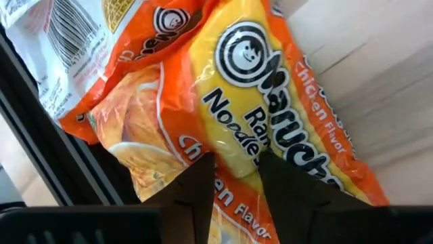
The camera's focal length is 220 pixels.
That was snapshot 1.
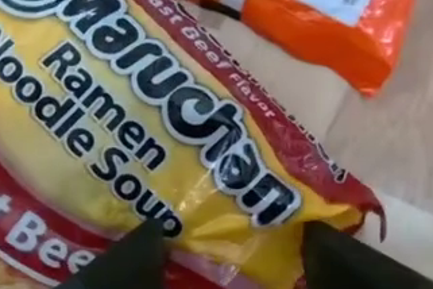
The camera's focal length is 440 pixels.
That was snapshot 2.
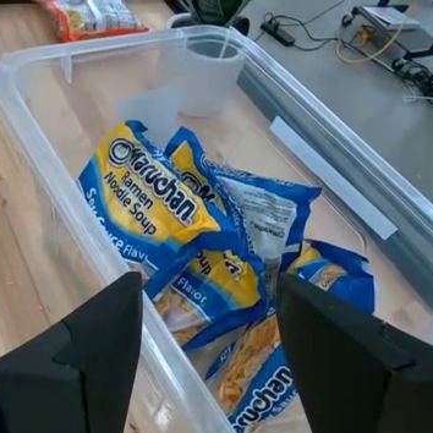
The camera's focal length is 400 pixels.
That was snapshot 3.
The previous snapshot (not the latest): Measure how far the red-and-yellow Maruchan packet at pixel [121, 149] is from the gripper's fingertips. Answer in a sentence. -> I'd put it at 3.8 centimetres.
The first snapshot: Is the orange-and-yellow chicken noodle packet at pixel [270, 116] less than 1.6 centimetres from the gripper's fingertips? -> no
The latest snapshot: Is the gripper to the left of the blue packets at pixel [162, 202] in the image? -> no
